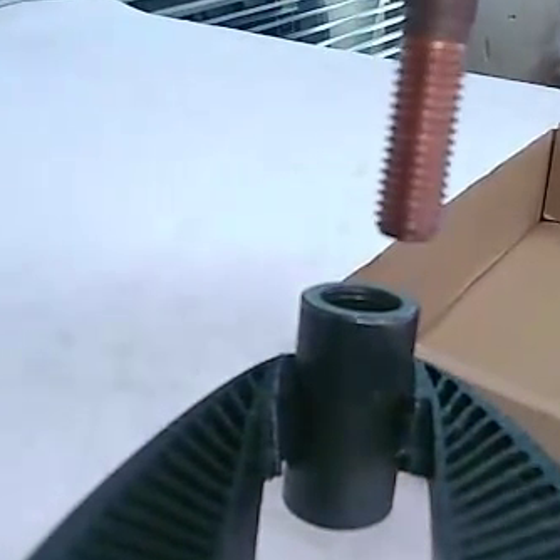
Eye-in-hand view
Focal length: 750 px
> What's the span of the dark sleeve along its longest direction?
1: 41 mm
2: 88 mm
1
> What's the dark sleeve's width?
22 mm
> Estimate how far from the lens the dark sleeve is.
1: 119 mm
2: 78 mm
1
